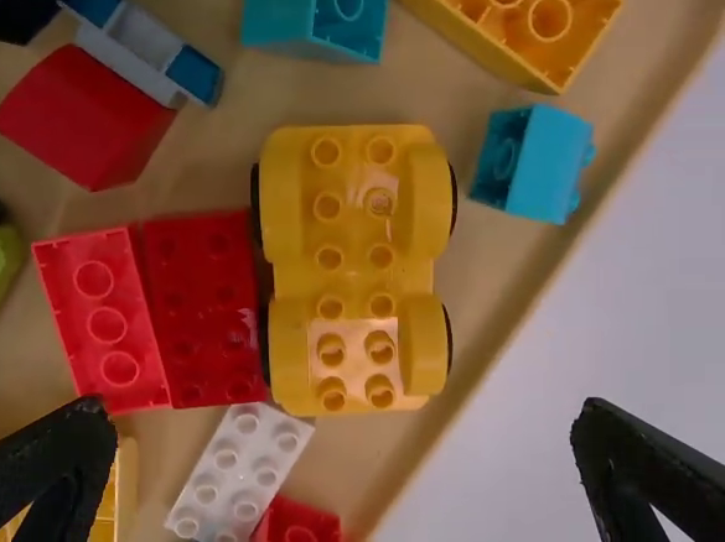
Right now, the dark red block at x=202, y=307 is 3 in from the gripper tips.
